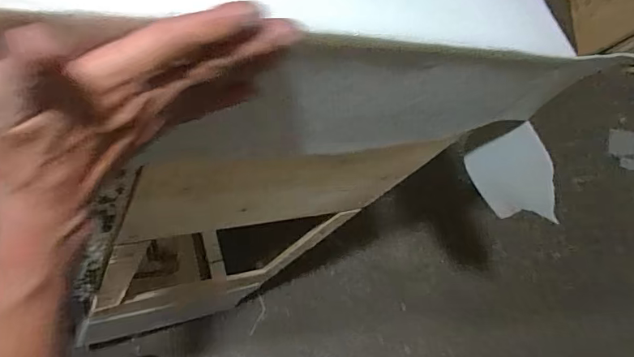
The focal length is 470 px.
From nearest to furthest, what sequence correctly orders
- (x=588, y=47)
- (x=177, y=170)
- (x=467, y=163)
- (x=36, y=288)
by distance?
(x=36, y=288) → (x=177, y=170) → (x=467, y=163) → (x=588, y=47)

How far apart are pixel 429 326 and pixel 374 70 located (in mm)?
987

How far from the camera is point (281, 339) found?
1196 millimetres

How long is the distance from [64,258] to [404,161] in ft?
1.272

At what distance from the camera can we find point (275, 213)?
581 mm

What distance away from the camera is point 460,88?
0.413 m

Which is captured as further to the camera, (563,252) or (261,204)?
(563,252)

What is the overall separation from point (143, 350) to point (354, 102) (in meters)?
1.051

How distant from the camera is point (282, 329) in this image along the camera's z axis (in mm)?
1202

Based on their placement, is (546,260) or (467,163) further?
(546,260)

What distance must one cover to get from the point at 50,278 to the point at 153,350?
1.033 metres

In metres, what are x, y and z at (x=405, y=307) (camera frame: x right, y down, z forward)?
(0.231, 0.334, 1.211)

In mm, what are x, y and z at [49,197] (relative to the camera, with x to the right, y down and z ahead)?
(-136, 10, 236)

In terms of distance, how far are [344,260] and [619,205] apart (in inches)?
30.15

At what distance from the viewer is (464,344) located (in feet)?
3.770

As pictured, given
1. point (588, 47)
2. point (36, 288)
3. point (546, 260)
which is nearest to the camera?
point (36, 288)

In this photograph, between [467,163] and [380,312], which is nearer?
[467,163]

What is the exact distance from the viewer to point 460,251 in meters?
1.239

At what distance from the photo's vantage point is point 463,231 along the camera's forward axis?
4.090 ft

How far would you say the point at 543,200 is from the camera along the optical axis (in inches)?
22.79

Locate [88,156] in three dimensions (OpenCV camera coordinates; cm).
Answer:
(-11.7, -1.1, 23.9)

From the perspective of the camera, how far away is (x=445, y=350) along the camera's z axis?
3.767 feet

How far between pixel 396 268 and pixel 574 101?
0.745 meters
